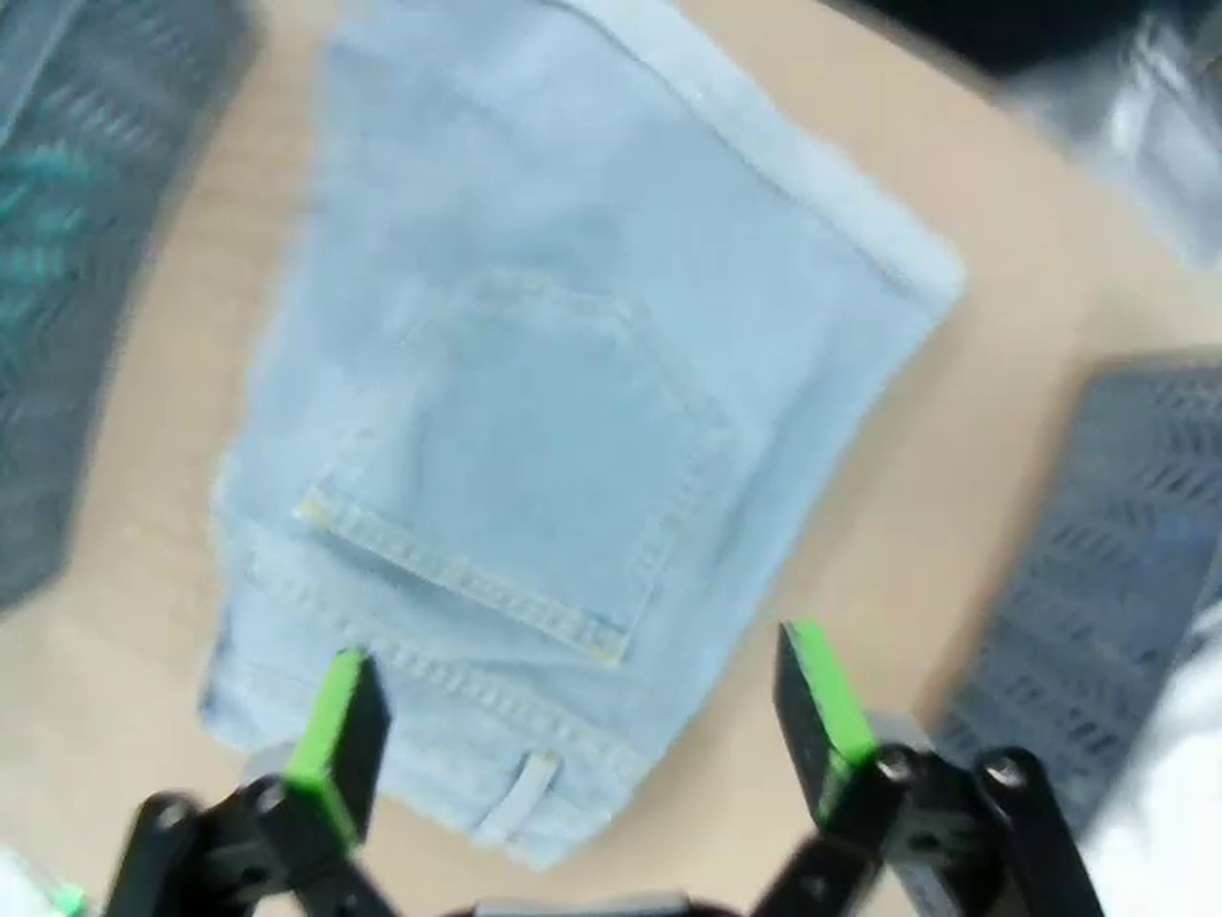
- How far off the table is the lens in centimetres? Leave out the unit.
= 27.1
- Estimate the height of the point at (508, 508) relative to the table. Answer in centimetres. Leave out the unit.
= 2.5
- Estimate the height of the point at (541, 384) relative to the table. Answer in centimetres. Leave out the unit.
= 1.9
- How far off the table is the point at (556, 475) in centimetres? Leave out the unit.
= 2.2
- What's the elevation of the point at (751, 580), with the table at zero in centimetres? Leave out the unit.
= 2.9
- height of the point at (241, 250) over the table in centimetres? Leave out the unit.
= 0.0
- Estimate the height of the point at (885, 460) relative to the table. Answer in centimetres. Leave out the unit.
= 0.0
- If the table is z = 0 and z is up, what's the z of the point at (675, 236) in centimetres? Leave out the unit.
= 1.7
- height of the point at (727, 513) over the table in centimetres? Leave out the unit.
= 2.3
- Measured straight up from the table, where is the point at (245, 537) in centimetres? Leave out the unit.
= 3.4
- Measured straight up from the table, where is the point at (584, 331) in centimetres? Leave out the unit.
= 1.7
